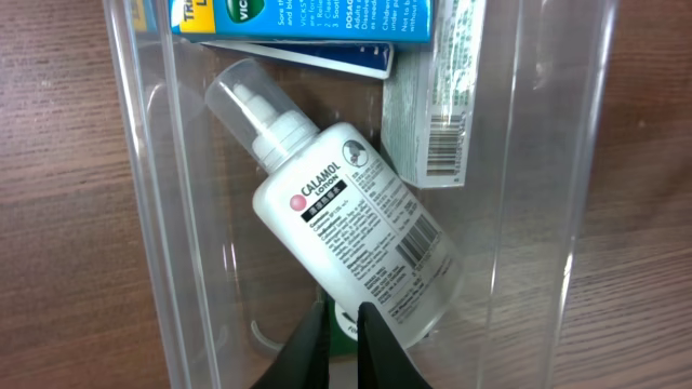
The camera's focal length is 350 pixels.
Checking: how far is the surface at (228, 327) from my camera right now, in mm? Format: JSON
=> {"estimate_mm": 206}
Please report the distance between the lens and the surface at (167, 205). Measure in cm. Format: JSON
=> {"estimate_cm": 17.8}
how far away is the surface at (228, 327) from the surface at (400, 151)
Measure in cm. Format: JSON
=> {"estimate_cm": 14.3}
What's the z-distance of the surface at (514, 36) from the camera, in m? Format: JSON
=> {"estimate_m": 0.201}
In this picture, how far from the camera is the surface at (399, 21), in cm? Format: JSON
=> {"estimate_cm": 11.0}
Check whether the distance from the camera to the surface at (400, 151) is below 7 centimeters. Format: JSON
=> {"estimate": false}
